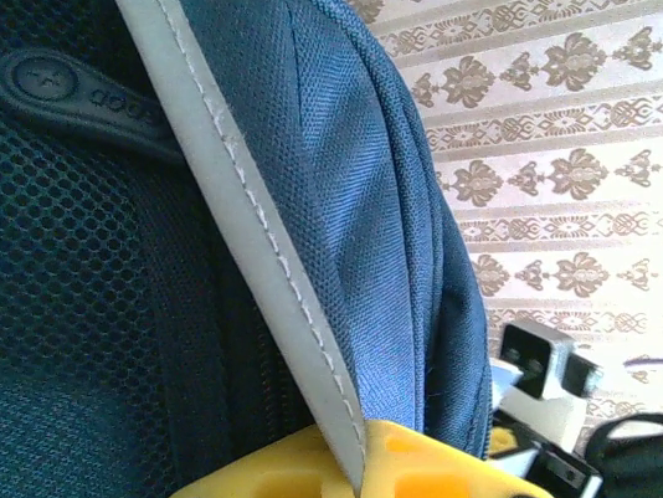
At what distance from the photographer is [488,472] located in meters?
0.067

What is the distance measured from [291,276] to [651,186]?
675mm

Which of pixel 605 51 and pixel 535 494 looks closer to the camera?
pixel 535 494

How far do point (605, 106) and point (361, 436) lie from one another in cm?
66.3

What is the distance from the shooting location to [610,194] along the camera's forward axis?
0.622 meters

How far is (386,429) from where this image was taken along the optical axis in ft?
0.262

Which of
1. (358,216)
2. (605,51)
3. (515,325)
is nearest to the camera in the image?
(358,216)

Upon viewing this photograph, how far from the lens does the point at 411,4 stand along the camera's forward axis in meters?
0.679

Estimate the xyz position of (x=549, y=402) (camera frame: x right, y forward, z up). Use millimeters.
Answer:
(137, 294, -97)

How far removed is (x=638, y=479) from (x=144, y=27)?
0.365m

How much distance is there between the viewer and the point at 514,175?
67.4 centimetres

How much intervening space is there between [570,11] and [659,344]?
17.94 inches

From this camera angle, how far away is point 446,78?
683mm

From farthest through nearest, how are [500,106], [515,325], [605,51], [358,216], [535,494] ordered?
[500,106]
[605,51]
[515,325]
[358,216]
[535,494]

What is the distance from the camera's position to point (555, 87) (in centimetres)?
62.0

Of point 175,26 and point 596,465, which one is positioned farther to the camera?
point 596,465

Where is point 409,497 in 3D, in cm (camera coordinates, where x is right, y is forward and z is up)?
(1.1, 6.8, -3.6)

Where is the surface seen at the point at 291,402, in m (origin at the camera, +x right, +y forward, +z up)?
(-0.007, 0.088, -0.028)

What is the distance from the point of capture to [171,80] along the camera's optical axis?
0.233ft

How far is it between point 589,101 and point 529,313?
0.308m

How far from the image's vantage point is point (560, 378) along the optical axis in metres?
0.288

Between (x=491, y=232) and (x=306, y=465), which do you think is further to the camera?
(x=491, y=232)

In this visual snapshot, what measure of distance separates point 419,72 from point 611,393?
1.800ft
